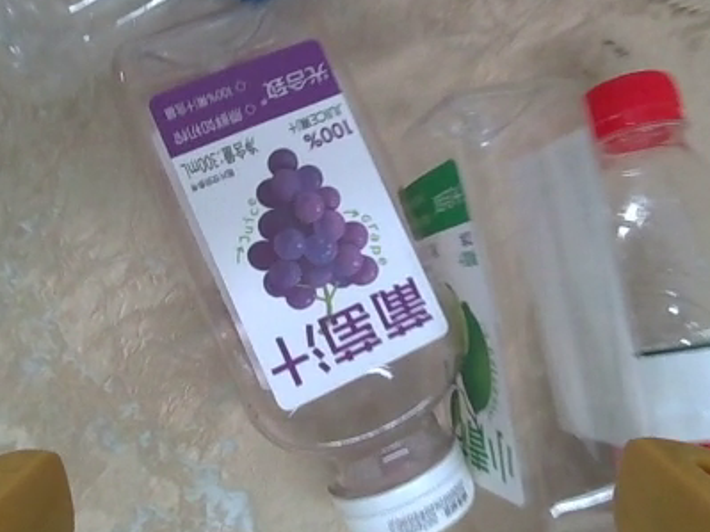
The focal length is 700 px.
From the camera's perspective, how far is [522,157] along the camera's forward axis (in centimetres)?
20.6

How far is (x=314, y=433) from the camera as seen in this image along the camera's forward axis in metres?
0.19

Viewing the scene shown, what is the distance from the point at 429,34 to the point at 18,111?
0.470ft

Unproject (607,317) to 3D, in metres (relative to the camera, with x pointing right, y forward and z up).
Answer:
(0.068, 0.189, -0.014)

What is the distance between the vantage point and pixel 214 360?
22.4cm

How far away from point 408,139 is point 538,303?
0.08 metres

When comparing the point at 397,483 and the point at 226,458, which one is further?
the point at 226,458

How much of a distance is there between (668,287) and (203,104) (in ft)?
0.49

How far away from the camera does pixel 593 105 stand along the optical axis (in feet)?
0.75

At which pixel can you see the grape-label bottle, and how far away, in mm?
[303, 271], 191 mm

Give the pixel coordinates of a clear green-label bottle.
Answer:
(490, 386)

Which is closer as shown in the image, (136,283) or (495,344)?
(495,344)

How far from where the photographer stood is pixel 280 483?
225 millimetres

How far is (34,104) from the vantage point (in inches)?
8.51

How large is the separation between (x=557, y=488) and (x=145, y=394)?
124 millimetres

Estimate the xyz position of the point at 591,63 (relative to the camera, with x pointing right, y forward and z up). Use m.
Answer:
(0.090, 0.262, 0.077)

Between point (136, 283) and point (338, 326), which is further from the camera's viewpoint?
point (136, 283)

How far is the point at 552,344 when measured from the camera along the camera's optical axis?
190mm

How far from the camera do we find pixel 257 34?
0.632 feet
